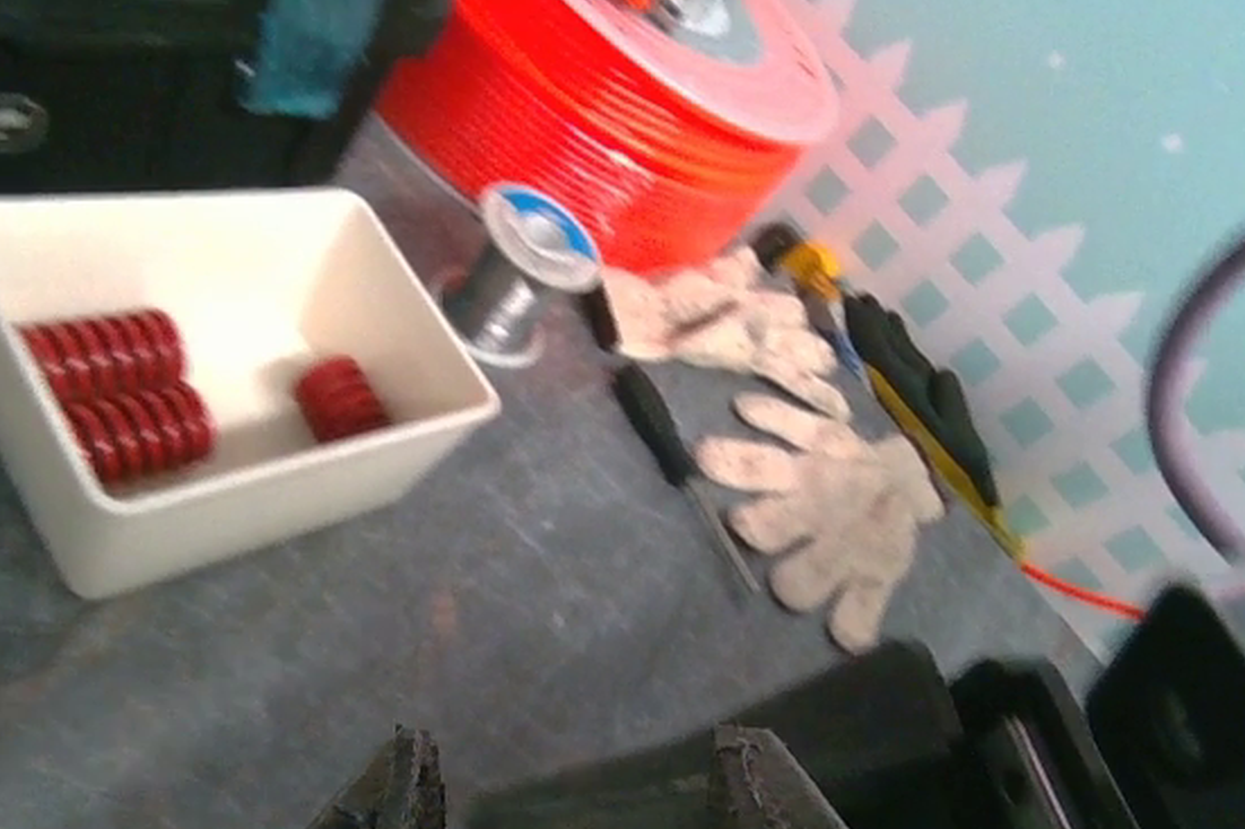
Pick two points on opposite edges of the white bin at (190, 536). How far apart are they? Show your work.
True size: about 12.5 cm
Edge pixels: (167, 194), (282, 539)
Size in pixels = sqrt((282 - 167)^2 + (539 - 194)^2) = 364 px
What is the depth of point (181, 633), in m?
0.29
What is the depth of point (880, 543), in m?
0.54
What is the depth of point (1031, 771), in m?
0.14
